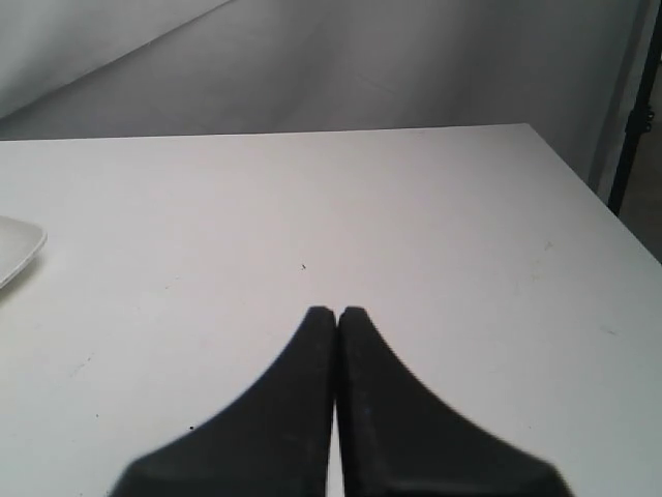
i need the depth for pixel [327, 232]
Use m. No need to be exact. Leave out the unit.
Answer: 0.47
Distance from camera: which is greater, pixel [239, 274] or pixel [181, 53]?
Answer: pixel [181, 53]
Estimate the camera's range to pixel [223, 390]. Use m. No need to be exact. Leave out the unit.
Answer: 0.33
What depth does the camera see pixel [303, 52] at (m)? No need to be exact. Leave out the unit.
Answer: 0.78
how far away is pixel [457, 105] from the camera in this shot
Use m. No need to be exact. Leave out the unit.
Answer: 0.83
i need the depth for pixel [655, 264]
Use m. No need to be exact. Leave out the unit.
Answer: 0.43
